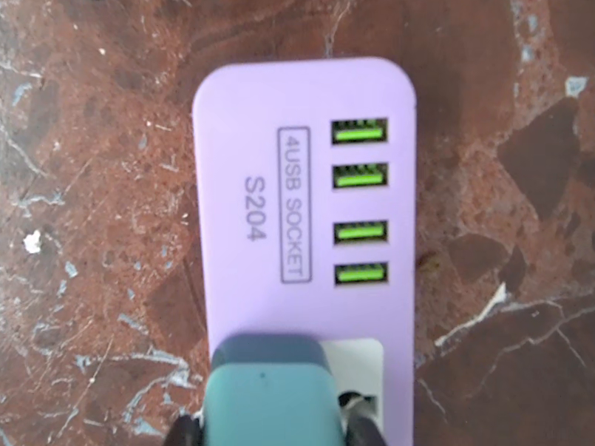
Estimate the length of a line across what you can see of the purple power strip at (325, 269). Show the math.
Actual size ≈ 4.8 cm
Edges: (204, 269), (414, 269)
Size in the image = 414 - 204 = 210 px
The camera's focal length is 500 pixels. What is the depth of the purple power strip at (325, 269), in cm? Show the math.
Distance from the camera = focal length * actual size / size in the image = 500 * 4.8 / 210 = 11.4 cm
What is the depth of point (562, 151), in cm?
14.5
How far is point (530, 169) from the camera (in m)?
0.14
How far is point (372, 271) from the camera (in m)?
0.12
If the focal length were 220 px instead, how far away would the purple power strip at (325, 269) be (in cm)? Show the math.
Distance from the camera = focal length * actual size / size in the image = 220 * 4.8 / 210 = 5.0 cm
